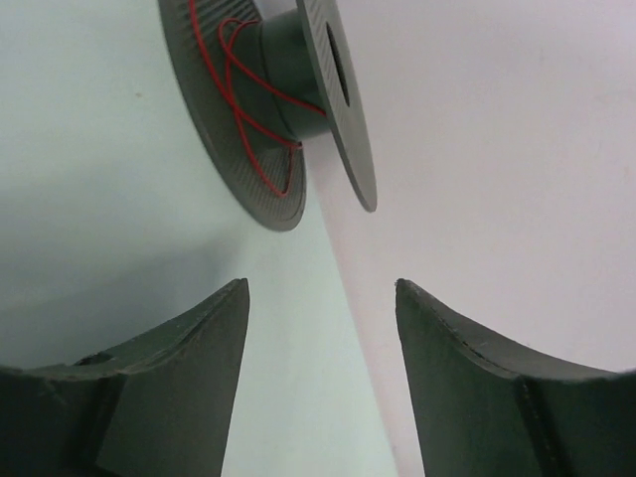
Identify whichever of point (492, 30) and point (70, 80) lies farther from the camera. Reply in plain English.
Looks like point (492, 30).
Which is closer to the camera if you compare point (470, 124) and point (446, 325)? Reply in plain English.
The closer one is point (446, 325).
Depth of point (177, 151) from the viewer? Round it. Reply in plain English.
Somewhere near 17 cm.
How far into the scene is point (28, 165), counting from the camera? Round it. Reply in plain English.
I'd estimate 10 cm.
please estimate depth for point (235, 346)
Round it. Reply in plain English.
Its depth is about 12 cm.
